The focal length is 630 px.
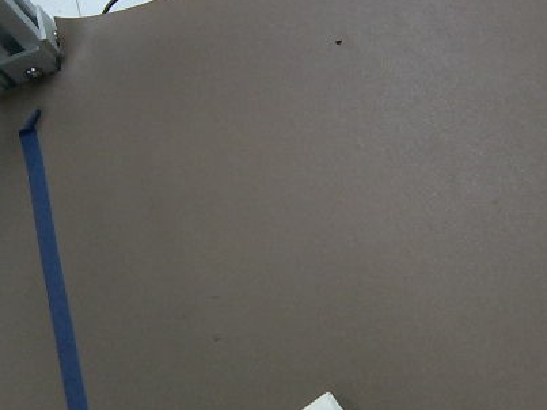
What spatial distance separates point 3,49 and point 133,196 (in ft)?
0.361

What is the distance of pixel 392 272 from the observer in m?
0.300

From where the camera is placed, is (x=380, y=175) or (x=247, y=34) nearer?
(x=380, y=175)

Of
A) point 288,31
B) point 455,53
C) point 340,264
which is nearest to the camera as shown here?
point 340,264

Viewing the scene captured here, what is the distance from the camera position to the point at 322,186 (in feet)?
1.066

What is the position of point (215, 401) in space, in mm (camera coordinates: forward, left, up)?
(296, 27, -92)

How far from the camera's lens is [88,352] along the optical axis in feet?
1.044

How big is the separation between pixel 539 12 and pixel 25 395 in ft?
1.094

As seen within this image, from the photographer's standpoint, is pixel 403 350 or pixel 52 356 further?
pixel 52 356

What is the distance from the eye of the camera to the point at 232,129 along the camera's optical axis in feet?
1.145

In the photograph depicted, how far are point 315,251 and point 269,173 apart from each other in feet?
0.168

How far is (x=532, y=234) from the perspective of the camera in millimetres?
292

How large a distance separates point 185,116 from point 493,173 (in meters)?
0.171

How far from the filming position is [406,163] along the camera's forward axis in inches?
12.58

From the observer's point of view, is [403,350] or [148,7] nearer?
[403,350]

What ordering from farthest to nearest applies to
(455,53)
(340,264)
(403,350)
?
(455,53), (340,264), (403,350)

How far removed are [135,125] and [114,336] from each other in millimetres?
119

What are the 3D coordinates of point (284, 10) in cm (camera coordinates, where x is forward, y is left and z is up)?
(37.2, -0.7, 11.4)

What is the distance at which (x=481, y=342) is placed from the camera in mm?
279

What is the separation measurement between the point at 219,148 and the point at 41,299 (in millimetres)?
122

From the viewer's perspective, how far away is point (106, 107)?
372 millimetres

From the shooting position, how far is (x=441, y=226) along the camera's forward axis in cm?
30.3

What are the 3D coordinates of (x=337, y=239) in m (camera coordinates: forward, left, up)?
(0.312, -0.032, -0.017)
